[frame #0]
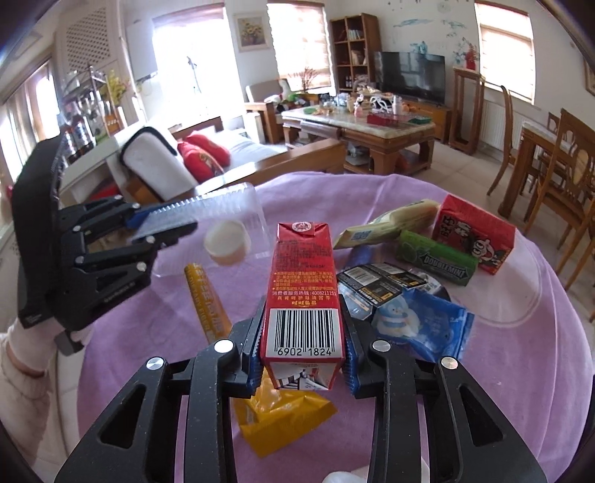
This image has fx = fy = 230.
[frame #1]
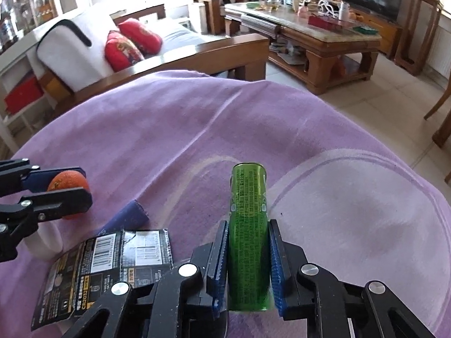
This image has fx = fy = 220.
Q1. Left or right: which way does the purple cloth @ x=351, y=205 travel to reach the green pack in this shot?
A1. left

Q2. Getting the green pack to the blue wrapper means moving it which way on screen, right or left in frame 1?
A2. left

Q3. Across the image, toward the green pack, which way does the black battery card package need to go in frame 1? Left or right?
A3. right

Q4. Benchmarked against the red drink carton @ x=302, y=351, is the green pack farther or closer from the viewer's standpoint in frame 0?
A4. farther

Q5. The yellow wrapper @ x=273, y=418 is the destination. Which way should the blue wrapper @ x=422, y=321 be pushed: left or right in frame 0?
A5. left

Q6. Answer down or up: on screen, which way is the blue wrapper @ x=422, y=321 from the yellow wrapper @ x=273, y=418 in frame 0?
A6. up

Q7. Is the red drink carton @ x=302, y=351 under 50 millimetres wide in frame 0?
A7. Yes.

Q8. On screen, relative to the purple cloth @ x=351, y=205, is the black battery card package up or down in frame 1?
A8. down

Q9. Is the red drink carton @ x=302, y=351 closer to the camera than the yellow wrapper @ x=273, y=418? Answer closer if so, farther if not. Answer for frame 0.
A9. closer

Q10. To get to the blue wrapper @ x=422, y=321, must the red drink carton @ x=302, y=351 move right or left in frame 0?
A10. right

